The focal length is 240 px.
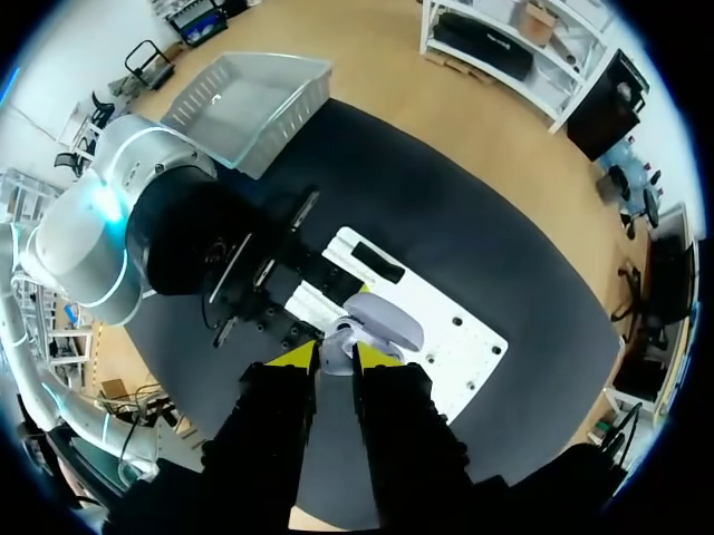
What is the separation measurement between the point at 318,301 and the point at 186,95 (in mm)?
537

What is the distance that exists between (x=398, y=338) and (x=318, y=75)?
0.38 meters

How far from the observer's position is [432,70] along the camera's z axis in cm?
117.1

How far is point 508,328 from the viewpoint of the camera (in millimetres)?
273

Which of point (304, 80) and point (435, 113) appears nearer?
point (304, 80)

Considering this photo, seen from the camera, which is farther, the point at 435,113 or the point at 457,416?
the point at 435,113

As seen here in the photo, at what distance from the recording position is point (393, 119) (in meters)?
1.15

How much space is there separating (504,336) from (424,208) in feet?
0.73

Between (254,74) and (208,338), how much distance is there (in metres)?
0.55

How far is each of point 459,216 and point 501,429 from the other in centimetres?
36.0

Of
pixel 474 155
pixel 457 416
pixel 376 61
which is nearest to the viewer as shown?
pixel 457 416

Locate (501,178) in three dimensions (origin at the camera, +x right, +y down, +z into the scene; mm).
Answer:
(863, -442, 1027)

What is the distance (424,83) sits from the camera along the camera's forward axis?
1161 mm

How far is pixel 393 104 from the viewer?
1162 mm

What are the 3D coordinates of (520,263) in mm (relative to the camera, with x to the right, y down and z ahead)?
(266, 6, 283)

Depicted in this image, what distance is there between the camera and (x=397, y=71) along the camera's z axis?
3.917ft

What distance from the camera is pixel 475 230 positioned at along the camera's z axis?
300 mm

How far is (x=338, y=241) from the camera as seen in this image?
1.035 feet

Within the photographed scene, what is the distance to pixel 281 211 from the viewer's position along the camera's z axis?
34.1 cm

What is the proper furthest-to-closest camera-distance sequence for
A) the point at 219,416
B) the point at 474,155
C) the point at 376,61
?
the point at 376,61, the point at 474,155, the point at 219,416

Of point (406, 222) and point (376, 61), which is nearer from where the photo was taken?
point (406, 222)

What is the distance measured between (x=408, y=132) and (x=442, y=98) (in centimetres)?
40.7

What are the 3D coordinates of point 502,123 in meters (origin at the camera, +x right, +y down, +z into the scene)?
(1.015, -0.872, 1.063)
